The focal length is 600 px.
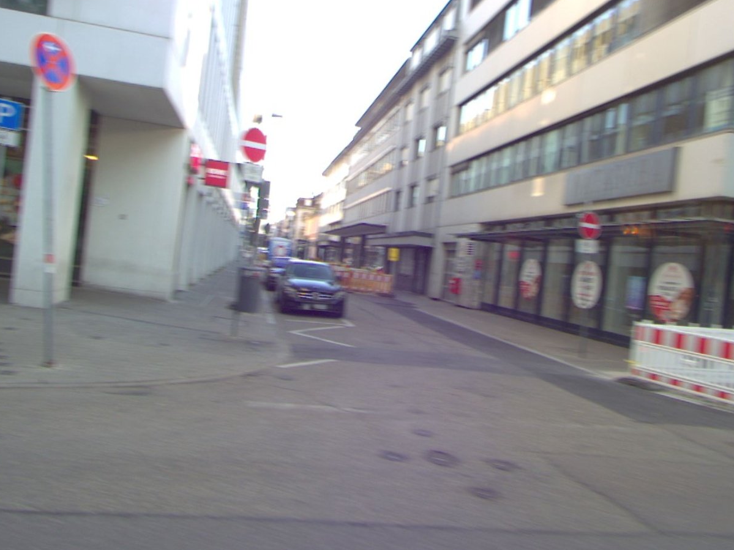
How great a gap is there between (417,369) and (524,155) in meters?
15.4

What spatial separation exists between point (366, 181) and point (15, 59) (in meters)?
46.8

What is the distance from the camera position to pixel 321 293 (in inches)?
637

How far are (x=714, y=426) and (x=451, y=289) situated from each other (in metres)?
20.2

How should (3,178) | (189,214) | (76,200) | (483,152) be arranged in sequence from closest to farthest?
(76,200)
(3,178)
(189,214)
(483,152)

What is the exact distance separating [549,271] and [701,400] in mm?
10714

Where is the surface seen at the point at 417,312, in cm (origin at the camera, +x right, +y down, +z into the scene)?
(198, 141, 2356)

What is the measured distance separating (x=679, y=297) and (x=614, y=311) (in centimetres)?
294

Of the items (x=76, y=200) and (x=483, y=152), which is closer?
(x=76, y=200)

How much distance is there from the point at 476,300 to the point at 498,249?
7.64ft

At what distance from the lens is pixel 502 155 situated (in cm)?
2507

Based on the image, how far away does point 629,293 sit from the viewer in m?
16.1

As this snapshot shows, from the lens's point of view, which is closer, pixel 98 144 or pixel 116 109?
pixel 116 109

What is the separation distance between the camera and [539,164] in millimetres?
24683

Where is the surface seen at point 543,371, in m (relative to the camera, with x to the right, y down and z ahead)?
(3.24, 1.70, 11.08)

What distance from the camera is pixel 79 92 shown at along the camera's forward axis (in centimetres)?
1043

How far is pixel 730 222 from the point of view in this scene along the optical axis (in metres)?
11.6

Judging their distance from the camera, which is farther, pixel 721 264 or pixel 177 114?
pixel 721 264

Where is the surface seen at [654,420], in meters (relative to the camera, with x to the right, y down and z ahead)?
(3.66, 1.78, 7.70)

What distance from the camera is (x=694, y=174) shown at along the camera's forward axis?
13.6 meters

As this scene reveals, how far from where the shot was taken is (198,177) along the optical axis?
17.5 m

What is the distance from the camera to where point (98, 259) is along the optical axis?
13428 mm

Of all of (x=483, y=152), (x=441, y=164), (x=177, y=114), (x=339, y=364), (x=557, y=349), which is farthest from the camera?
(x=441, y=164)
